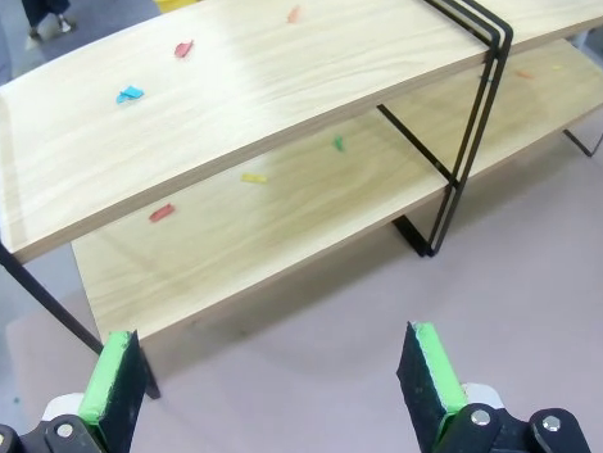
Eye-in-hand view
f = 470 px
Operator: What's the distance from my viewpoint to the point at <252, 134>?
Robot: 11.6 in
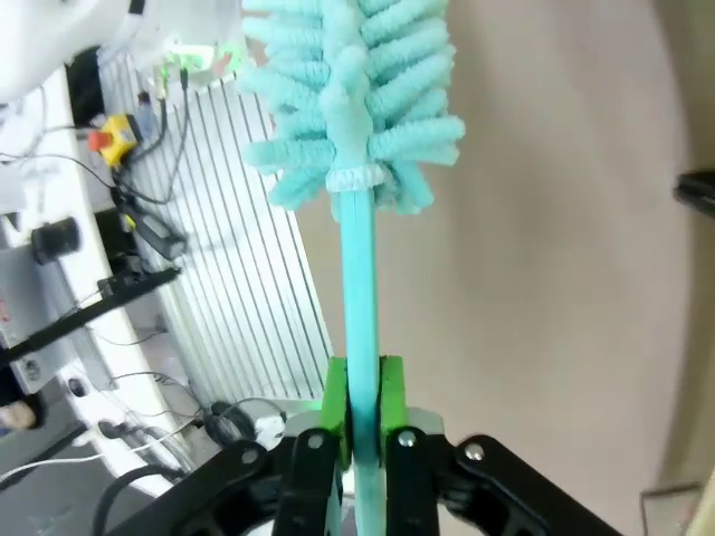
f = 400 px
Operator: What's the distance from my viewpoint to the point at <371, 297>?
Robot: 4.6 in
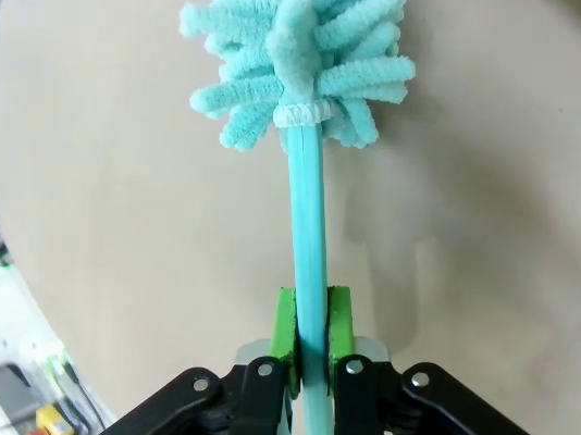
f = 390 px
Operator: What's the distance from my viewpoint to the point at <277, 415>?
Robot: 3.3 in
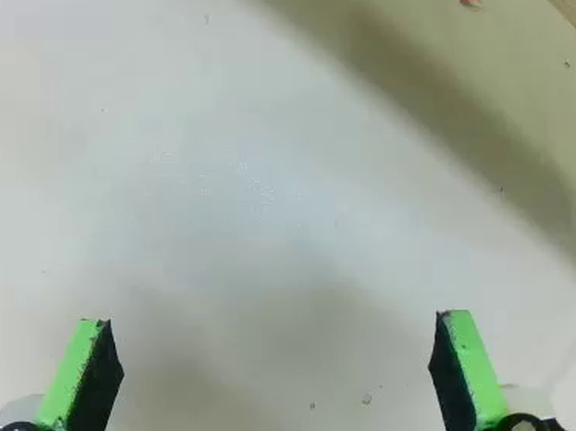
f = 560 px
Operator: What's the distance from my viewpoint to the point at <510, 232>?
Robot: 10.5 in
